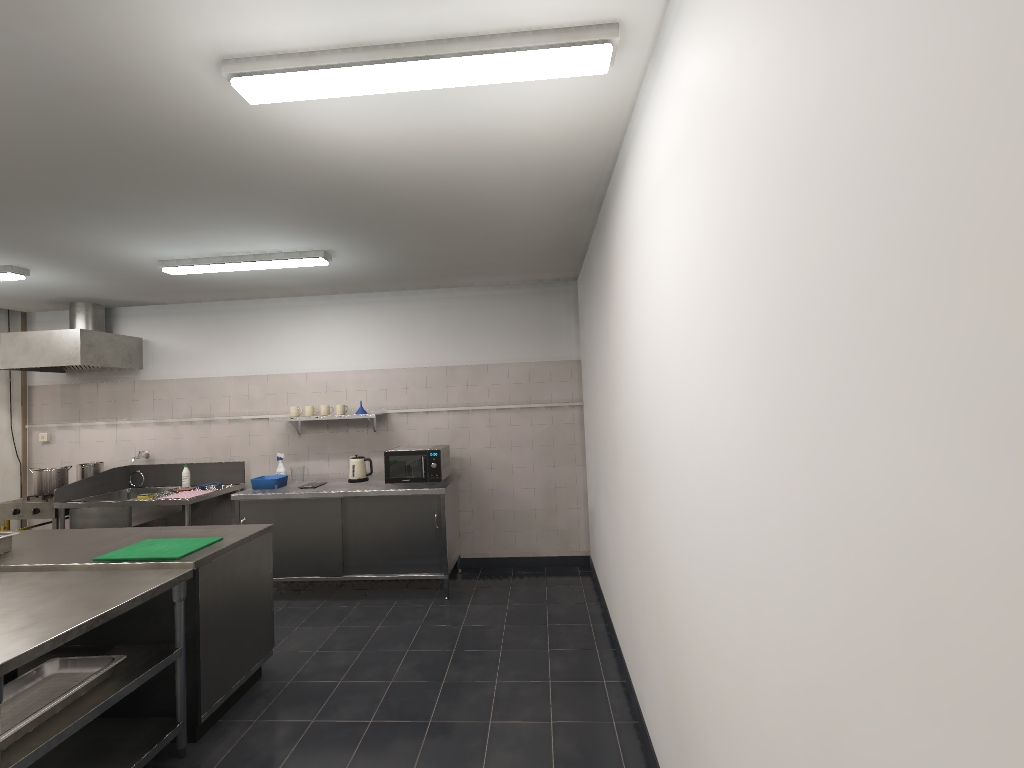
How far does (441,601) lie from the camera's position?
3438mm

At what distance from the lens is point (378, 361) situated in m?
4.217

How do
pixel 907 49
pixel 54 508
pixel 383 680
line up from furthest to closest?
1. pixel 54 508
2. pixel 383 680
3. pixel 907 49

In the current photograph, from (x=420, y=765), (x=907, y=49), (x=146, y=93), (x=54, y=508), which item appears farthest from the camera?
(x=54, y=508)

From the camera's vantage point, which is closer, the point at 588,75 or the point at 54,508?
the point at 588,75

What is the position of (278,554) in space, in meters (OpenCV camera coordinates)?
(-1.932, 1.411, 3.559)

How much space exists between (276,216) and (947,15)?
2.787 m

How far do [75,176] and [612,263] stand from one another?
257.3cm

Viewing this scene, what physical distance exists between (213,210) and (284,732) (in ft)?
8.976

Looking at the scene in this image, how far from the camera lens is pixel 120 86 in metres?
1.448

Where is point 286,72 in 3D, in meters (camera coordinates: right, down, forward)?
(-0.710, -0.981, 1.354)

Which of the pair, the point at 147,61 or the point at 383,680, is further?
the point at 383,680

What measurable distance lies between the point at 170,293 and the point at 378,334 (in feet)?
6.220

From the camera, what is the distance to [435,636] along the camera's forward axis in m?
2.929

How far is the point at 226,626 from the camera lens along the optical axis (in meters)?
2.252

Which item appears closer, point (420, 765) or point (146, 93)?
point (146, 93)

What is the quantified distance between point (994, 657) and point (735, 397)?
561 millimetres

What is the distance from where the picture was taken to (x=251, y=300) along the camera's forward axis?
4.318m

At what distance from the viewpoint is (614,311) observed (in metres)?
2.269

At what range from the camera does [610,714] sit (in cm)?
214.7

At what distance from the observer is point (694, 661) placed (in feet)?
4.112

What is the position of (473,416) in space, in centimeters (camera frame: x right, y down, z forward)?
(-37.0, 31.2, 413.5)

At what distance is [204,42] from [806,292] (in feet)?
5.745
